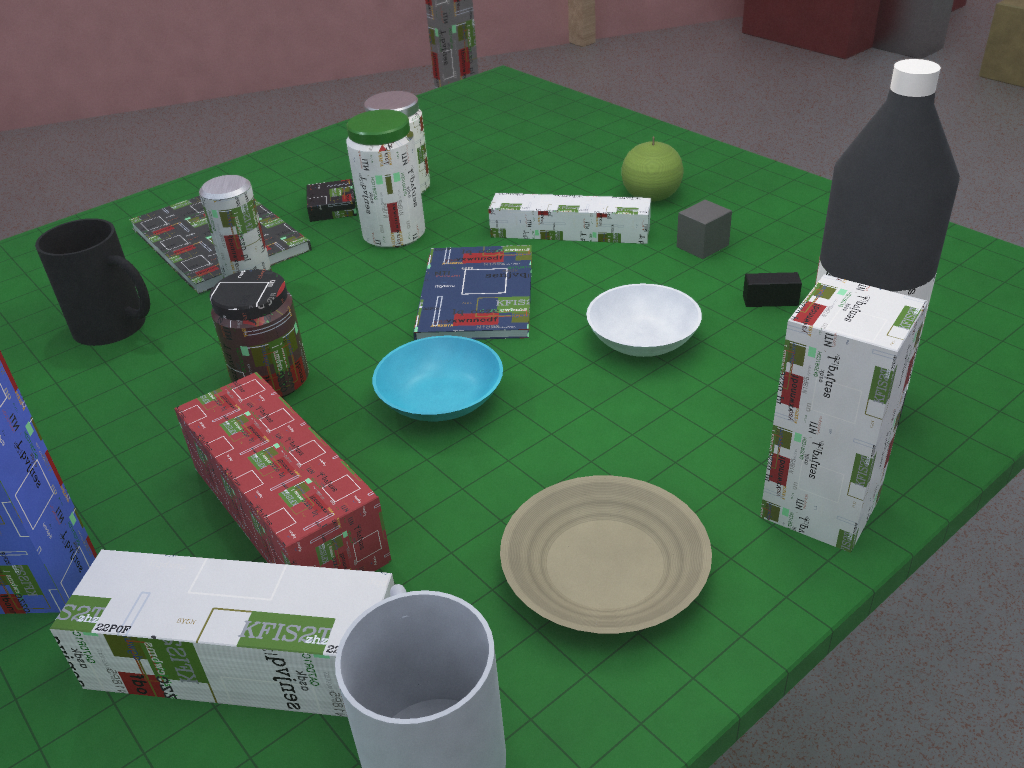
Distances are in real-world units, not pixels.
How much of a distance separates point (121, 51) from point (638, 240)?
278.6 centimetres

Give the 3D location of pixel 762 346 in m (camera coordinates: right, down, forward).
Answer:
(0.247, -0.037, 0.935)

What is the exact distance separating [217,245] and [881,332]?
687mm

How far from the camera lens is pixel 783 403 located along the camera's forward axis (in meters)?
0.679

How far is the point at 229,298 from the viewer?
2.810ft

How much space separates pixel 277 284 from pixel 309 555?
0.296 m

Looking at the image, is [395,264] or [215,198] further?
[395,264]

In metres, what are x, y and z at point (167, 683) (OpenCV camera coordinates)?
(-0.232, 0.202, 0.640)

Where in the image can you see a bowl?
(438,377)

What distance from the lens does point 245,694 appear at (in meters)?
0.634

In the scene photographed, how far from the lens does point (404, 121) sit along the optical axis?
1065mm

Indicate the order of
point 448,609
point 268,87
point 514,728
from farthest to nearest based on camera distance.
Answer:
point 268,87, point 514,728, point 448,609

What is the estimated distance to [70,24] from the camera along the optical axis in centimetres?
316.2

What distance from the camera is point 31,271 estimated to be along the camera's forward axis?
114.1 cm

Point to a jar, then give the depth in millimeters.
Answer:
(259, 329), 857 millimeters

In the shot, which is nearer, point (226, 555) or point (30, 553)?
point (30, 553)

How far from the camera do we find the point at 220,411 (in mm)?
787

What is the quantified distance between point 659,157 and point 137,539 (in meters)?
0.727

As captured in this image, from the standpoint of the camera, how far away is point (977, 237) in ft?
3.530
